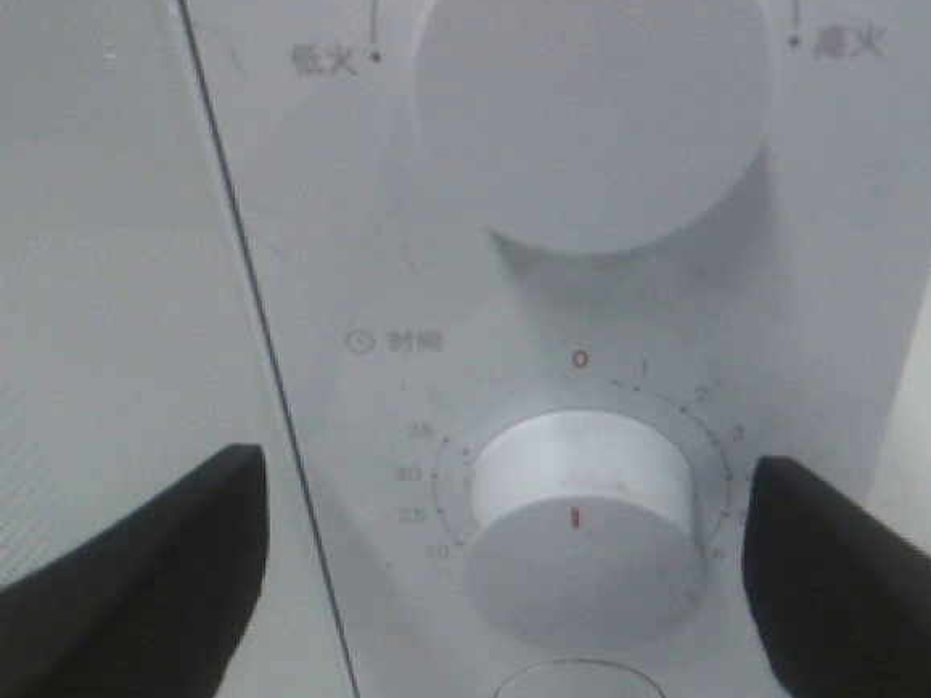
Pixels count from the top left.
Prompt: I want to know the distance between the gripper fingertips and the timer knob seen at (584,555). I need it in millimetres. Tell me briefly.
Response: Something like 12mm.

